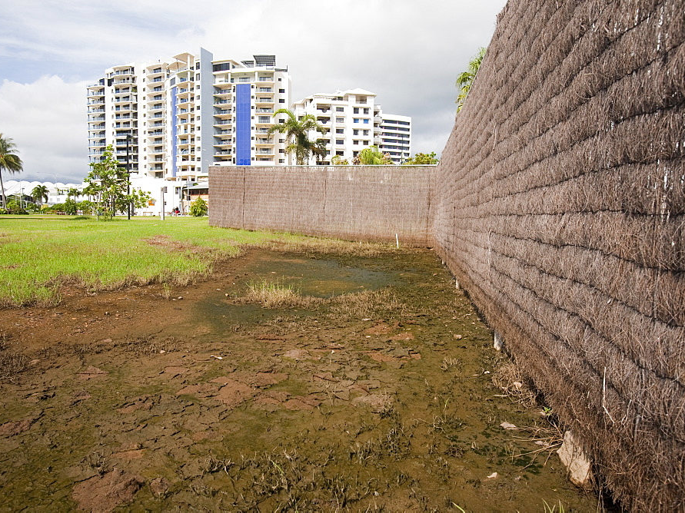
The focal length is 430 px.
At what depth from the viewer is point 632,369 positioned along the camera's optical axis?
131 centimetres

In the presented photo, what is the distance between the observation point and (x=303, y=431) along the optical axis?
209 cm

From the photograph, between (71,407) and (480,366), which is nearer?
(71,407)

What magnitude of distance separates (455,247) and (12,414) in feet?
18.0

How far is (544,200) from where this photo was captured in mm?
2278

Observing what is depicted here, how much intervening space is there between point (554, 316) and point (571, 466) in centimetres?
64

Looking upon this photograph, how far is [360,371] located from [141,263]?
5188mm

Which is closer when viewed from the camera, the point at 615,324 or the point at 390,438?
the point at 615,324

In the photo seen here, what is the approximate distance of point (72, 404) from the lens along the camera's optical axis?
2336mm

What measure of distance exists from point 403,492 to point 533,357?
43.8 inches

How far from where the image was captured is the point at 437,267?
8.45 meters

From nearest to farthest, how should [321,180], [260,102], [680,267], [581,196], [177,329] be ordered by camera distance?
[680,267], [581,196], [177,329], [321,180], [260,102]

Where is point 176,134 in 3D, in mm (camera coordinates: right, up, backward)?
(-28614, 21014, -72924)

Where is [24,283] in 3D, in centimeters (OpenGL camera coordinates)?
(-370, -32, -491)

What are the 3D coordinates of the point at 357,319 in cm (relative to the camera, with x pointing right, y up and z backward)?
(15, -63, -424)

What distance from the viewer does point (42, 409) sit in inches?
89.2

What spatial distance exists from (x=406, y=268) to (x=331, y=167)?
6.52m

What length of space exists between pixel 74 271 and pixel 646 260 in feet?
21.4

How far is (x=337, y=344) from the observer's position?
11.4 feet

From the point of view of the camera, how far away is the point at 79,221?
2175cm

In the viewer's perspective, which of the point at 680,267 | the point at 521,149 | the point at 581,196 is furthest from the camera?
the point at 521,149

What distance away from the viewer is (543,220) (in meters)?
2.28

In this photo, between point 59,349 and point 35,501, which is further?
point 59,349
